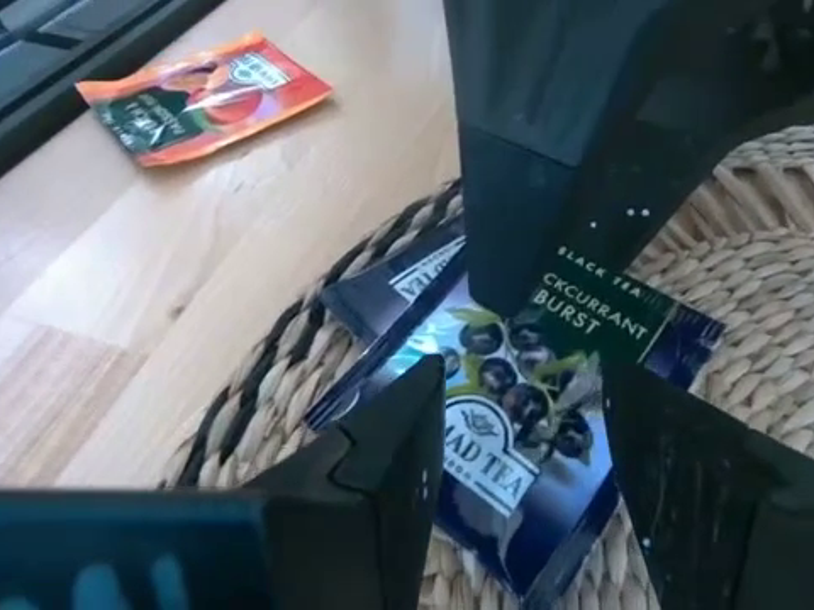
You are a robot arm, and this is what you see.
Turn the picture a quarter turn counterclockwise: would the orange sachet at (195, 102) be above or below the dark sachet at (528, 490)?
Below

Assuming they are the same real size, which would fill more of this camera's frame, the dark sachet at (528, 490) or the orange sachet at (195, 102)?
The dark sachet

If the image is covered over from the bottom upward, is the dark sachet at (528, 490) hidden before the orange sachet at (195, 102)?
Yes

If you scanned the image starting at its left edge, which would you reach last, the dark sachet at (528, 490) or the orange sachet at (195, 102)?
The dark sachet

